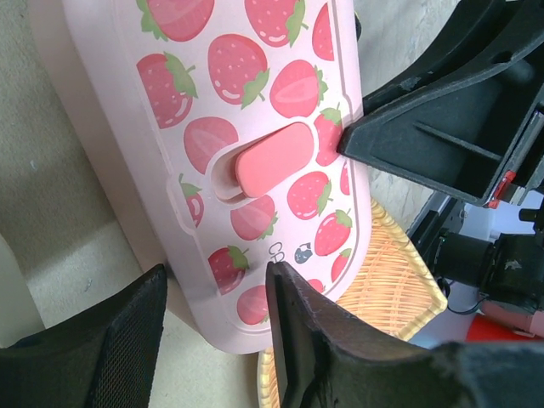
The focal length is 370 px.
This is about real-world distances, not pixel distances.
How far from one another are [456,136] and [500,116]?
0.023 meters

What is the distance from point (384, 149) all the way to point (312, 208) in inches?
1.63

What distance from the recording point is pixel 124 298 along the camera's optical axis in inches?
3.90

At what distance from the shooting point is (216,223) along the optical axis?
13.4cm

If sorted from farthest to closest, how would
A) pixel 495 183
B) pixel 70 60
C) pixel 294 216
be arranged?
pixel 495 183, pixel 294 216, pixel 70 60

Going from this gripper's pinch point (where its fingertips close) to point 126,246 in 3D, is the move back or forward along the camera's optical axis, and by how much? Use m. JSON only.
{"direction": "forward", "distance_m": 0.023}

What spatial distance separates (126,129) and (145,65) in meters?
0.019

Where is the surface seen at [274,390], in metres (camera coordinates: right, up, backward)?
(0.002, -0.136, -0.266)

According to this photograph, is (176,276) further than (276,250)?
No

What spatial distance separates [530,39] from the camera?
0.163 m

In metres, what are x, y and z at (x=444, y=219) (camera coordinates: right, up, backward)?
(0.231, -0.021, -0.508)

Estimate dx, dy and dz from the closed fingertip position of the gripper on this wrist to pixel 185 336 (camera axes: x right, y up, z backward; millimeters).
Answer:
(-32, -53, -67)

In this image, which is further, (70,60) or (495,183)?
(495,183)

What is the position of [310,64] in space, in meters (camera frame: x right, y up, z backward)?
(0.014, 0.052, -0.136)

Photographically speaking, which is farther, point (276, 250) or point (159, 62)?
point (276, 250)

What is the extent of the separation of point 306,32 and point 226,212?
0.071m

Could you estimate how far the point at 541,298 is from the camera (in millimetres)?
409

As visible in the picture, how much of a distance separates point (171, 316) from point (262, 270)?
7.9cm

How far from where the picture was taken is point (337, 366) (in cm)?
6.2

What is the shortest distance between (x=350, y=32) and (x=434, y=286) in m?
0.292

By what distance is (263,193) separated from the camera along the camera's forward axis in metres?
0.140

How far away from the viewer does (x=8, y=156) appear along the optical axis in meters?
0.125

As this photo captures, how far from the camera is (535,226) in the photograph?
27.5 cm

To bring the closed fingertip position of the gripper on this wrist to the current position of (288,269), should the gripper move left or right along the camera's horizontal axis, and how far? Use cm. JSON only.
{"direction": "right", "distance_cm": 2.6}

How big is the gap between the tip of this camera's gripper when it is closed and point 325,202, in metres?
0.053

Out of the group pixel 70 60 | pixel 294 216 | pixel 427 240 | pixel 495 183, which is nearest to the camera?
pixel 70 60

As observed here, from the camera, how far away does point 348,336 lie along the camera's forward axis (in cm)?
7.9
